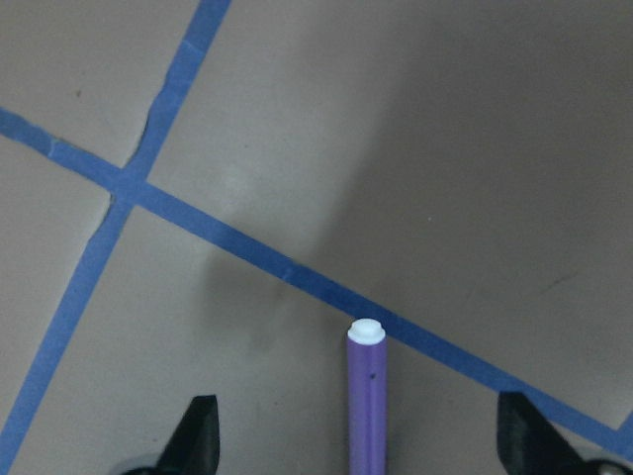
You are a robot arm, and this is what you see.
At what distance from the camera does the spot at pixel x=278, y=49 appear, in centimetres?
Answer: About 17.0cm.
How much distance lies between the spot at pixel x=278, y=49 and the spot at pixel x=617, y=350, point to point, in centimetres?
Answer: About 18.9cm.
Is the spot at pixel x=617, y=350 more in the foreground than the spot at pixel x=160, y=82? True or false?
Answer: False.
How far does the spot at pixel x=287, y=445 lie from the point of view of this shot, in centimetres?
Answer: About 20.7cm.
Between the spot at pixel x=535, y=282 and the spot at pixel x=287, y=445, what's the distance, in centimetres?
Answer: About 13.0cm.
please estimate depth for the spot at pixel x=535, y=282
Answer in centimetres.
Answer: About 19.1cm.
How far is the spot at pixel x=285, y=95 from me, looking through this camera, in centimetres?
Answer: About 17.3cm.
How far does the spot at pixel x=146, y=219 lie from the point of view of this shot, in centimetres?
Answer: About 18.3cm.
